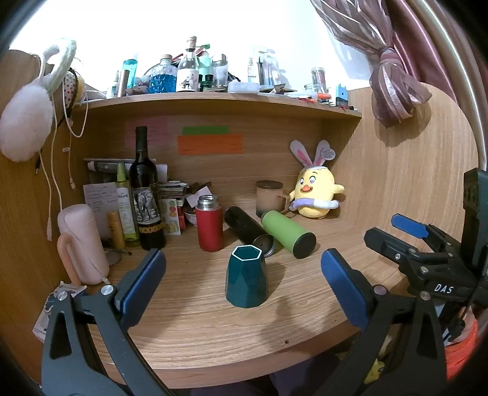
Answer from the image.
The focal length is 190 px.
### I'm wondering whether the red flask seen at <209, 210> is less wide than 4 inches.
Yes.

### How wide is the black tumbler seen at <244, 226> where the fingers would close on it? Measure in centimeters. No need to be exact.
Around 6 centimeters across.

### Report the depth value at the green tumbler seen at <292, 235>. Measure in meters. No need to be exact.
Around 0.40 meters.

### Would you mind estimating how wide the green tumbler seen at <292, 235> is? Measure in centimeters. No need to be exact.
The green tumbler seen at <292, 235>: about 6 centimeters.

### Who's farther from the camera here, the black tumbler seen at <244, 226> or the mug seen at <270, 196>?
Farther: the mug

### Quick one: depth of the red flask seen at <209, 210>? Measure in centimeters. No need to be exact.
40 centimeters from the camera.

